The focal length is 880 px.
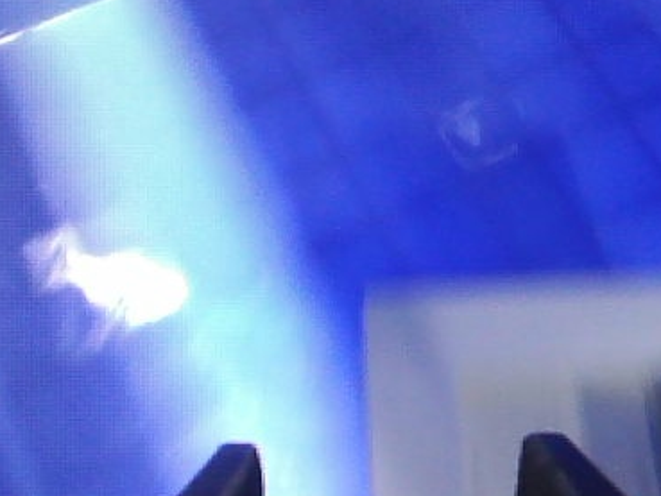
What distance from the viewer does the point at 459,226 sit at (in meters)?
0.305

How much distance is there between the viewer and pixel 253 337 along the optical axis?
0.961 ft

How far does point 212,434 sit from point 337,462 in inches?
1.61

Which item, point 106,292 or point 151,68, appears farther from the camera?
point 151,68

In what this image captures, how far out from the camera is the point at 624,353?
0.212m

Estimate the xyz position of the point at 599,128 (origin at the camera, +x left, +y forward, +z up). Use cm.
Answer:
(-9.9, 32.0, 4.4)

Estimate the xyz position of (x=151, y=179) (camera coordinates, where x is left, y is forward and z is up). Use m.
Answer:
(0.063, 0.316, 0.024)

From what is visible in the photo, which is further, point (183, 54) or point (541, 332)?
point (183, 54)

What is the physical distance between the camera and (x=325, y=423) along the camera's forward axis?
0.921 feet

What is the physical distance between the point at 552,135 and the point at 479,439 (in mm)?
150

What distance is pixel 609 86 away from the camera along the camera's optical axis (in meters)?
0.326

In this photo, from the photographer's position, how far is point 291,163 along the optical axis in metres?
0.318

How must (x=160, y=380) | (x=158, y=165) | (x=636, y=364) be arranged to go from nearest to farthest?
(x=636, y=364) < (x=160, y=380) < (x=158, y=165)

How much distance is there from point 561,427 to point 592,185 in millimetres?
128

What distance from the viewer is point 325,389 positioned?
11.22 inches

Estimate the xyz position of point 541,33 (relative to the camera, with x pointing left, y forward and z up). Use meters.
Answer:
(-0.081, 0.336, 0.082)

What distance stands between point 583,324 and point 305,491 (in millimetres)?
108

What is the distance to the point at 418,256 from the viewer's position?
301mm

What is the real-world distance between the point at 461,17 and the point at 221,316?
0.148m

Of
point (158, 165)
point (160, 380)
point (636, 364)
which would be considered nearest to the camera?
point (636, 364)

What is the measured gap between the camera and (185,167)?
1.042 feet

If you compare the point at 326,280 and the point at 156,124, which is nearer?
the point at 326,280

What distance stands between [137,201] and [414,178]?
0.097 meters
